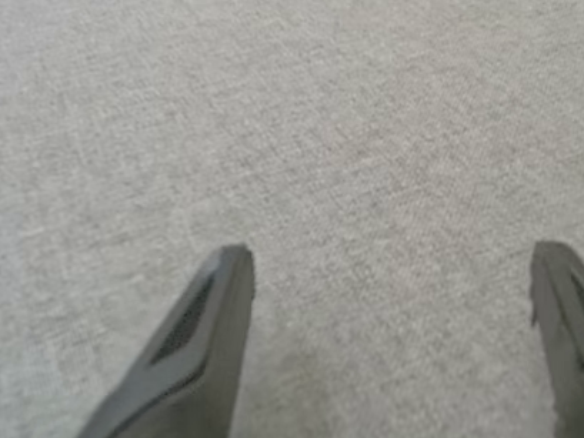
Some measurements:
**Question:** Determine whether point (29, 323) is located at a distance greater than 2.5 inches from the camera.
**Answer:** Yes.

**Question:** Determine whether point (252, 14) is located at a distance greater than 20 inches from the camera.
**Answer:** No.

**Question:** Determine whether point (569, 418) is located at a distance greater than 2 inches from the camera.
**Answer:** Yes.

